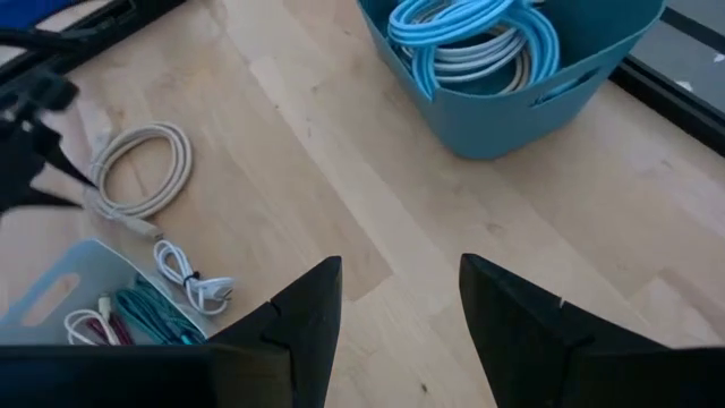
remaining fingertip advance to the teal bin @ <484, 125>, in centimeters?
20.9
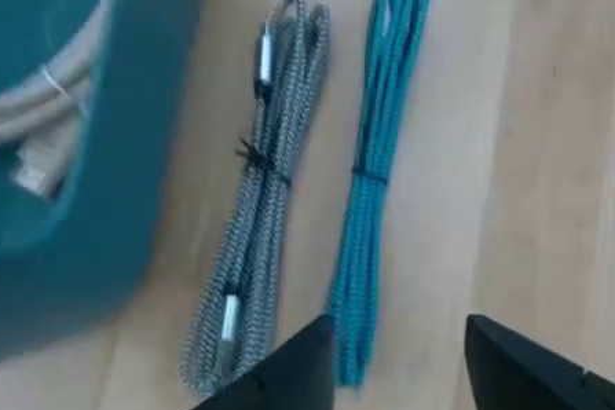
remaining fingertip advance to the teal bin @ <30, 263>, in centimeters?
0.6
